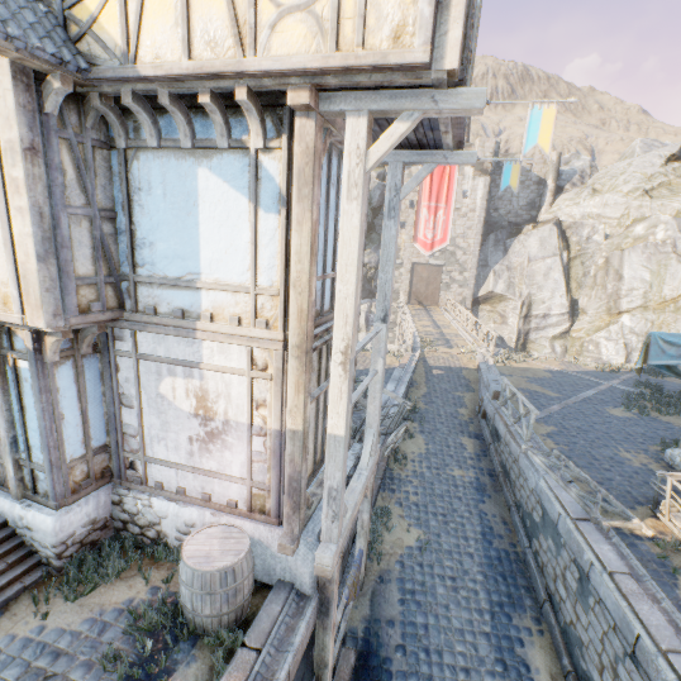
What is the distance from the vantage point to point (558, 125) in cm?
7552

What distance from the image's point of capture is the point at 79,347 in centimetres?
623

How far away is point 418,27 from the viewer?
388cm

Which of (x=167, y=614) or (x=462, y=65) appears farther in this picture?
(x=167, y=614)

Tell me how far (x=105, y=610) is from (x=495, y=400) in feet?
42.5

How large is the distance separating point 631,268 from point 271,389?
34.9 metres

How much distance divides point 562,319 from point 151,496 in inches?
1418

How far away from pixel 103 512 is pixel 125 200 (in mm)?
5091

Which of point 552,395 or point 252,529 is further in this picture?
point 552,395

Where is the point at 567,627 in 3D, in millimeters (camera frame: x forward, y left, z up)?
(7964, -4623, -5851)

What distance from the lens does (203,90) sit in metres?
4.77

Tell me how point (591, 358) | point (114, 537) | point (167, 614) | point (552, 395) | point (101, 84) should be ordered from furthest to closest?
1. point (591, 358)
2. point (552, 395)
3. point (114, 537)
4. point (167, 614)
5. point (101, 84)

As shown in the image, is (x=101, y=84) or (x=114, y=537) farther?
(x=114, y=537)

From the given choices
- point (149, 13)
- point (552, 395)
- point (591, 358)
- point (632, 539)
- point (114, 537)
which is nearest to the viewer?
point (149, 13)

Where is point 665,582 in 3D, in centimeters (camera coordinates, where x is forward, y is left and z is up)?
(682, -563, -422)

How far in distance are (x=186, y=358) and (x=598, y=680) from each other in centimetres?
889

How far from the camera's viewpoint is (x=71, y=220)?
5.35 metres

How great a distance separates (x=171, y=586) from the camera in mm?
6144

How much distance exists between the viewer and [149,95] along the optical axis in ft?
17.2

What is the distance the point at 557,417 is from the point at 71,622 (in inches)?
557

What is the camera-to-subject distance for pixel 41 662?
4918 millimetres

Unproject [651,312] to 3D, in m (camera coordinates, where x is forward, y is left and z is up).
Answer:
(29.30, -22.44, 1.97)

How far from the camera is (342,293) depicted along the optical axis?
5.04 metres
